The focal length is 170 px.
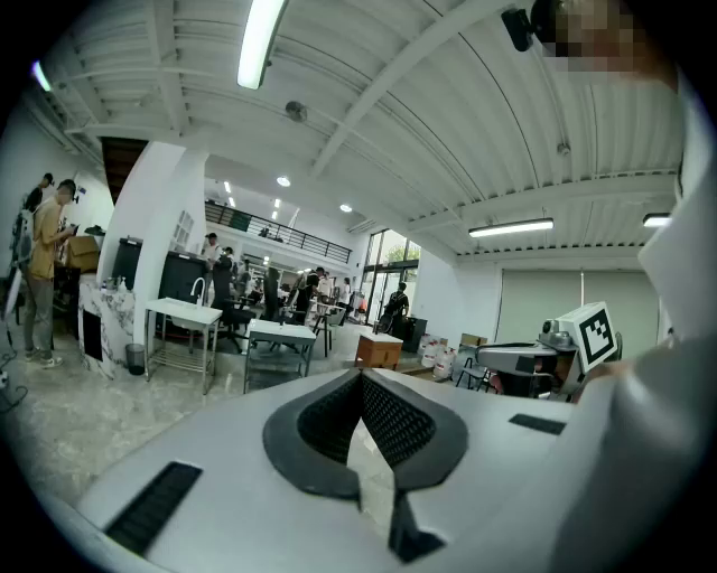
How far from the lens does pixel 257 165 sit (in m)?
1.74

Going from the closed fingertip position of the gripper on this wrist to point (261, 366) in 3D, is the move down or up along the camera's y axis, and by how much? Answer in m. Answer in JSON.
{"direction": "down", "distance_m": 0.975}

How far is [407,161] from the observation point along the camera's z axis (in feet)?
5.51

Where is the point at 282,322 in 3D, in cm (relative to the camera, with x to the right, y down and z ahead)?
(-94.4, 44.1, 194.4)

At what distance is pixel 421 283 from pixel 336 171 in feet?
13.71

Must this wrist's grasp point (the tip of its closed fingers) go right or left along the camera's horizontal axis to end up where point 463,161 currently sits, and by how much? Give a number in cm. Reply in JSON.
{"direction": "right", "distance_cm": 117.8}

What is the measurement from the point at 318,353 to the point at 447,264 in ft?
13.81

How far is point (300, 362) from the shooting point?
6.081 ft

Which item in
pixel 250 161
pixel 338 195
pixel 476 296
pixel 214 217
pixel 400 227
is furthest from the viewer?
pixel 214 217

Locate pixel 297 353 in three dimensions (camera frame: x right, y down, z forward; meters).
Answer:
(-0.893, 0.947, 2.245)

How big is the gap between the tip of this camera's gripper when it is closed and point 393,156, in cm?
207.1

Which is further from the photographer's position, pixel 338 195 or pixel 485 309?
pixel 485 309

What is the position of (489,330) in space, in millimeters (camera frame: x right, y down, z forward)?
(2995, 1018, 3312)

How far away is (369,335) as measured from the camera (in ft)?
8.86

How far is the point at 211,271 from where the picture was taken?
1.86 m

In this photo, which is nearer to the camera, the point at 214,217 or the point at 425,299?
the point at 425,299

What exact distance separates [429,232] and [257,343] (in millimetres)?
3919

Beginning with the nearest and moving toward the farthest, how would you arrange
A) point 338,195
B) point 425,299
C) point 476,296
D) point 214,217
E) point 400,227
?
point 338,195 < point 400,227 < point 476,296 < point 425,299 < point 214,217

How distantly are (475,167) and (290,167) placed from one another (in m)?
2.35

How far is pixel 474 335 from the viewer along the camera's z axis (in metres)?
3.54

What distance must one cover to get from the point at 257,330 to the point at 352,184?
2.39m

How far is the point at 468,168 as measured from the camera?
157.1 cm

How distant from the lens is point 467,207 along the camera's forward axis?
2.22 m

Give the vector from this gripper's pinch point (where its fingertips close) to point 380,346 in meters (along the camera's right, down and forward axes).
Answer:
(0.298, 0.842, 2.342)

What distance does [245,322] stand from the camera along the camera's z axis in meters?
1.97

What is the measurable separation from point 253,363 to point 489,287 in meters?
4.95

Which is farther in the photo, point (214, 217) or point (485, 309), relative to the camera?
point (214, 217)
